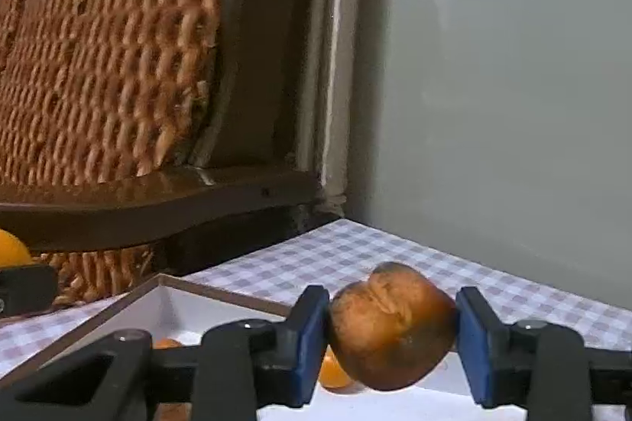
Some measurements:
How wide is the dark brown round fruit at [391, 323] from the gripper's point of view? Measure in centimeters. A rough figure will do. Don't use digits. three centimetres
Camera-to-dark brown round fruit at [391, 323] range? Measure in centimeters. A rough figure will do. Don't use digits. twelve centimetres
